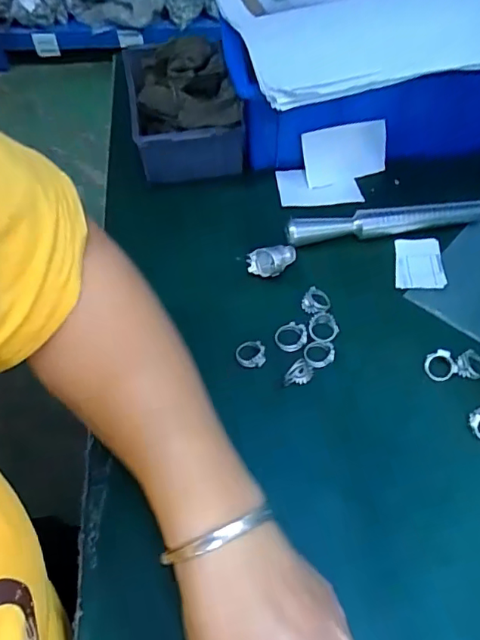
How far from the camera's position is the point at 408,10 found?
0.457 m

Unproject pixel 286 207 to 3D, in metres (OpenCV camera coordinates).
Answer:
(0.041, -0.097, 0.461)

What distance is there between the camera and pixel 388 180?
19.07 inches

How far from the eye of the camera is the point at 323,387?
0.363 meters

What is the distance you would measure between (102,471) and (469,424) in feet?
0.807

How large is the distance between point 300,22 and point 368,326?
0.251 meters

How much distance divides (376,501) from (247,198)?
0.278 metres

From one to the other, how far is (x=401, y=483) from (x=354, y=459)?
0.034 meters

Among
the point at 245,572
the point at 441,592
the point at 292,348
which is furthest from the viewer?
the point at 292,348

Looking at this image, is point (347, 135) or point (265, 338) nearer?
point (265, 338)

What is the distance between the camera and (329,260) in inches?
16.94

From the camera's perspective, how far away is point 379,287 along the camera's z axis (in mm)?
414

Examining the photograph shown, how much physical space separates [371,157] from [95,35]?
6.190 feet

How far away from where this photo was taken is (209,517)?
8.61 inches

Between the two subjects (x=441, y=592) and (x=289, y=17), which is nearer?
(x=441, y=592)

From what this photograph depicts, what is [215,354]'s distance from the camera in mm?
379

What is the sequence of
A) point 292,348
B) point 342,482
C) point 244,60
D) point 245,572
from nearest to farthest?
point 245,572 → point 342,482 → point 292,348 → point 244,60

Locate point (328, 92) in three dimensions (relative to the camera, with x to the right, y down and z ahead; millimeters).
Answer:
(64, -163, 387)

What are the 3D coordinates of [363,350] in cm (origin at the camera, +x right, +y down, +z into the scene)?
(9.2, 2.3, 38.1)

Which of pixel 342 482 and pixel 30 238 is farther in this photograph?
pixel 342 482

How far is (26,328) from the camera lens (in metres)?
0.232

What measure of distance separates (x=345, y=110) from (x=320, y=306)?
17.3 cm

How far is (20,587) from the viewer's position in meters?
0.191
